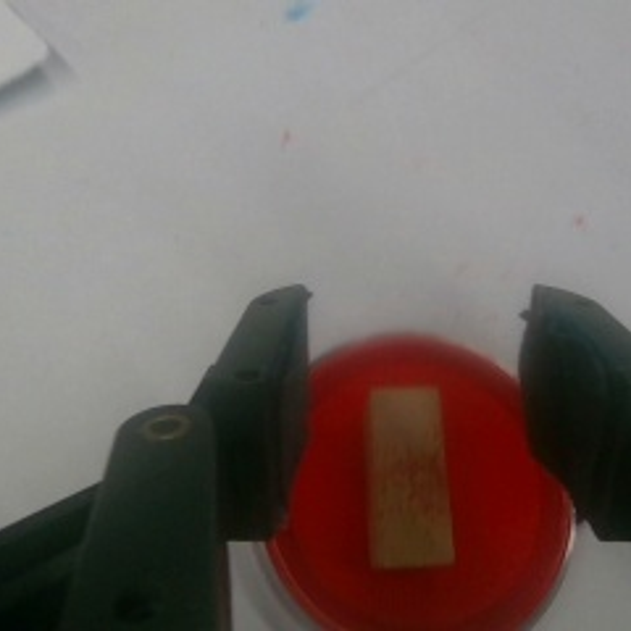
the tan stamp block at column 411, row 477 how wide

15 mm

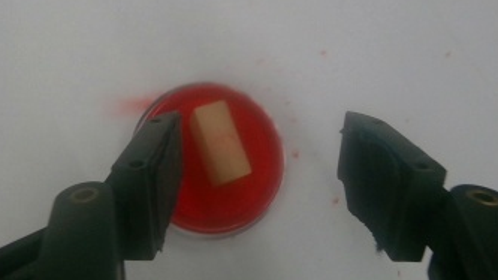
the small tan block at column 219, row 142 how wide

17 mm

